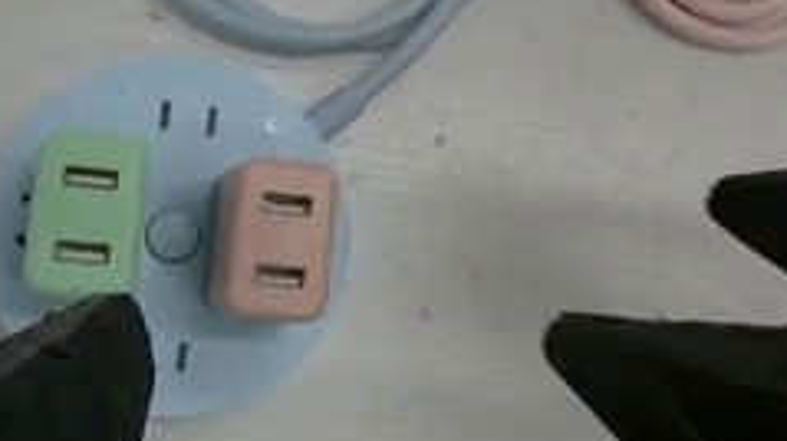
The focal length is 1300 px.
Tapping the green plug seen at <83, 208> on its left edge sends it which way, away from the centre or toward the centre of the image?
toward the centre

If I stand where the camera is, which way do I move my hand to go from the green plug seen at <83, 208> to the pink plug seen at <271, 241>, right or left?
right

